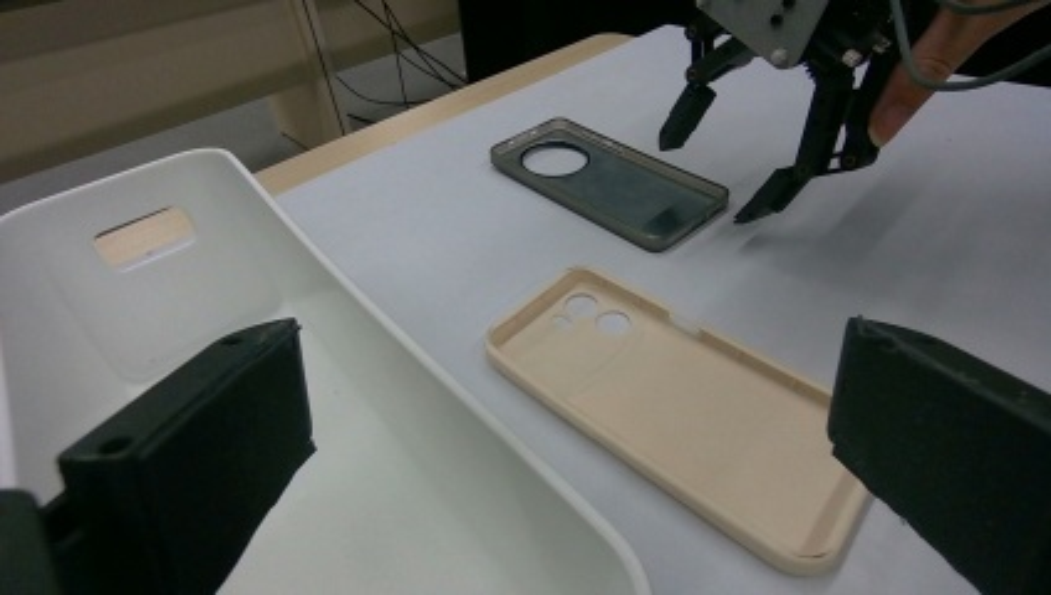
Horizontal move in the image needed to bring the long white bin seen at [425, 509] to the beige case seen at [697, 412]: right.
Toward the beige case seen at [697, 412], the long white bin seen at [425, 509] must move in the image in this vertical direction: up.
